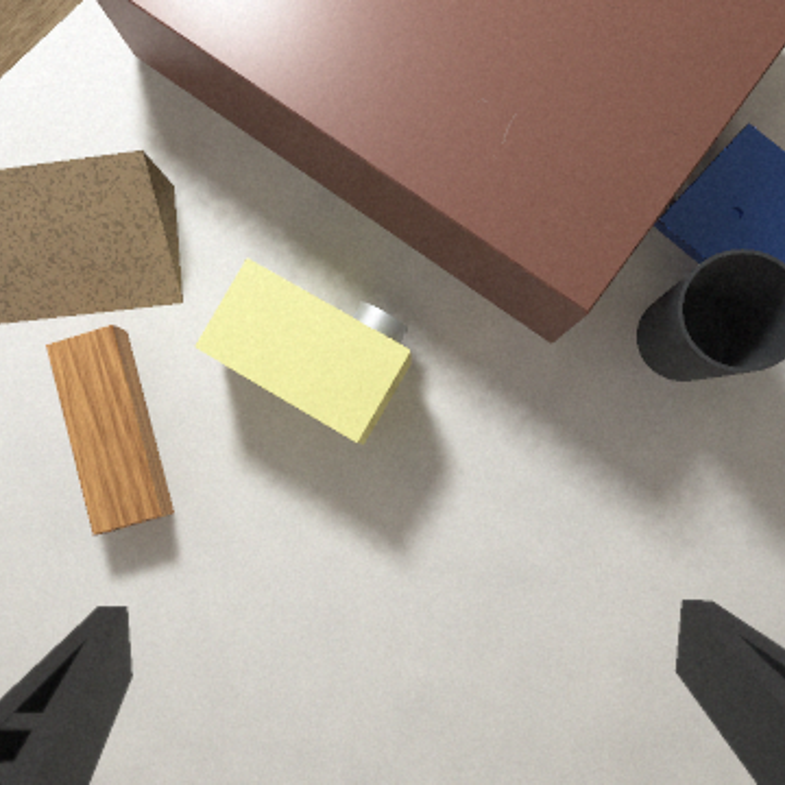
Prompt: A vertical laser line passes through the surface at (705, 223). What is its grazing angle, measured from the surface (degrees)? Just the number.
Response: 90

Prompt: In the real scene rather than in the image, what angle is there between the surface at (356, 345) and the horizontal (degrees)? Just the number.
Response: 0

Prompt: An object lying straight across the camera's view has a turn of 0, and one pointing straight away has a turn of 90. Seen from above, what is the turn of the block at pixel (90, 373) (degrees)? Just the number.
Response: 74

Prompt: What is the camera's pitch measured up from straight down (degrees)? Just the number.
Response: 5

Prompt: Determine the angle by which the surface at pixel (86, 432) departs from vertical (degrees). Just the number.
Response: 90

